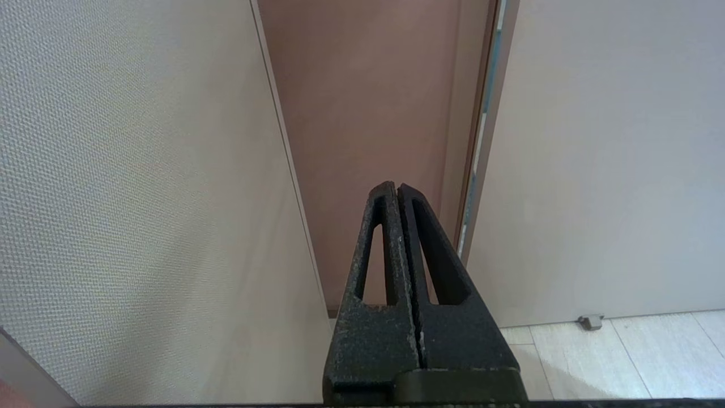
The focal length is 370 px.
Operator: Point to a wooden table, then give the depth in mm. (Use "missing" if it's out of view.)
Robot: missing
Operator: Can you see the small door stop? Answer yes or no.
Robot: yes
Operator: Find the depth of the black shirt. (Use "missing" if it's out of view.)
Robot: missing
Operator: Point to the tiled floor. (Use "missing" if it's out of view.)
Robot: (622,362)
